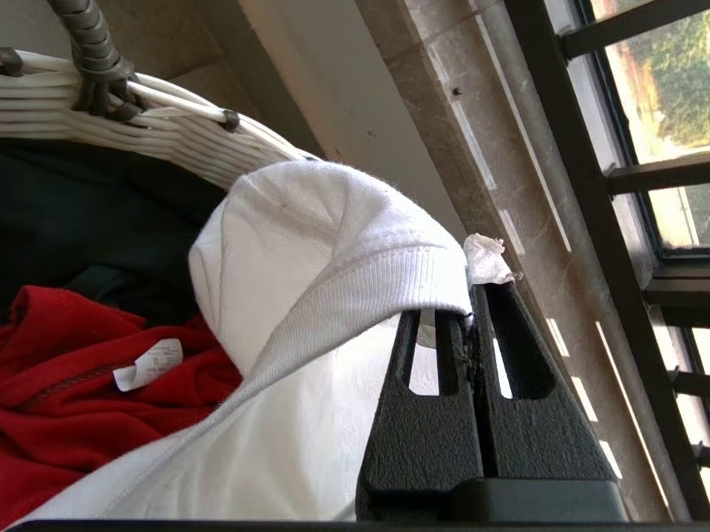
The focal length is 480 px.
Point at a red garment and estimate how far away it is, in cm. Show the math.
Pixel: (51, 385)
Edges: (11, 312), (98, 467)
Size in pixels = √((98 - 11)² + (467 - 312)²) = 178 px
Physical size ≈ 6.1 cm
Distance = focal length · physical size / size in pixels = 480 · 6.1 / 178 = 16.4 cm
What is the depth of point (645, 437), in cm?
55.9
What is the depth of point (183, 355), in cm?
19.8
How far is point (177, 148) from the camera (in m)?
0.204
